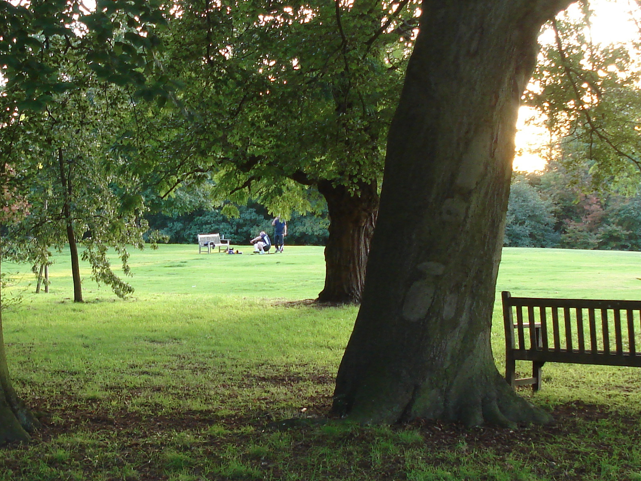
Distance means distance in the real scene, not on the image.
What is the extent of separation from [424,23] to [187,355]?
20.1ft

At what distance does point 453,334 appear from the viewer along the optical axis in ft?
21.8

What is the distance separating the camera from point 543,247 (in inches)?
2243

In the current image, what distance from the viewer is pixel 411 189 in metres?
6.72

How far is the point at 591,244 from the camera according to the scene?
5647 centimetres

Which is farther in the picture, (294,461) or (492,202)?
(492,202)

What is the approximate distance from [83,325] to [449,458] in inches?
400

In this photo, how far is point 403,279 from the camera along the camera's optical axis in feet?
21.9

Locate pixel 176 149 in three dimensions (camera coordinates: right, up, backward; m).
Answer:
(-1.99, 1.25, -10.97)

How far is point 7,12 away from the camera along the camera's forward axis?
462cm

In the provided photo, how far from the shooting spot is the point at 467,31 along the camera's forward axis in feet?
21.8

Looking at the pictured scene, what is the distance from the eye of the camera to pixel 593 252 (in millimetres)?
43329

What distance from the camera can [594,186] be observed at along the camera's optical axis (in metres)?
12.1

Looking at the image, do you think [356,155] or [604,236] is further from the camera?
[604,236]

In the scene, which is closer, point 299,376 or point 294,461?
point 294,461

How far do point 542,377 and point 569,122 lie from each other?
11.5 ft

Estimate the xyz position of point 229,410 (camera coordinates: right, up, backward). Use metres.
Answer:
(-0.84, -1.58, -7.37)

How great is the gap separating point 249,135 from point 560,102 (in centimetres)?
401

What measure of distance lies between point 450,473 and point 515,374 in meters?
3.79

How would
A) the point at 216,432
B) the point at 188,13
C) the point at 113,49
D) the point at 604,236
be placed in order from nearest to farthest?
the point at 113,49 < the point at 216,432 < the point at 188,13 < the point at 604,236

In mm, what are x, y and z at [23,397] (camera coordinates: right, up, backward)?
(-2952, -1562, -7749)

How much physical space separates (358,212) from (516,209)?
147 feet

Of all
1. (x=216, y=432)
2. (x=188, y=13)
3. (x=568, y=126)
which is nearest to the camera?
(x=216, y=432)
